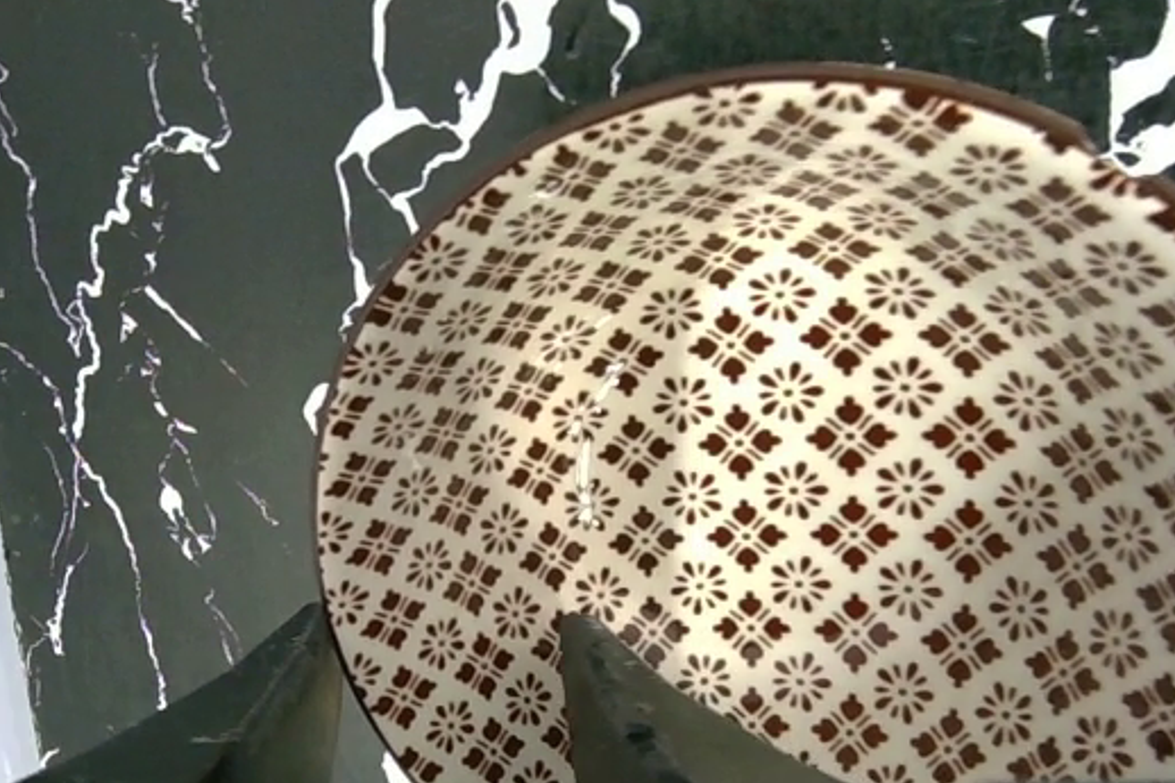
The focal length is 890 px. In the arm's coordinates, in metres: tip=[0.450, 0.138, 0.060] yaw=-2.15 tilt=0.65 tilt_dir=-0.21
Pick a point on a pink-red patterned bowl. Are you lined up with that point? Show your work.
Pink-red patterned bowl: at (761, 439)
Spot straight below the gripper: (456, 629)
Error right in the picture ≈ 0.048 m
Error up in the picture ≈ 0.031 m
Picture right, in the arm's axes = (cos(yaw), sin(yaw)) = (cos(-2.15), sin(-2.15)) = (-0.547, -0.837)
Picture up, in the arm's axes = (-sin(yaw), cos(yaw)) = (0.837, -0.547)
Move = error right × picture right + error up × picture up = 0.048 × (-0.547, -0.837) + 0.031 × (0.837, -0.547) = (0.000, -0.057) m
New position = tip + move = (0.450, 0.138) + (0.000, -0.057) = (0.450, 0.081) m
Length of the move = √(0.000² + (-0.057)²) = 0.057 m
Lined up (within 0.02 m)? 0.057 ≥ 0.02, so no
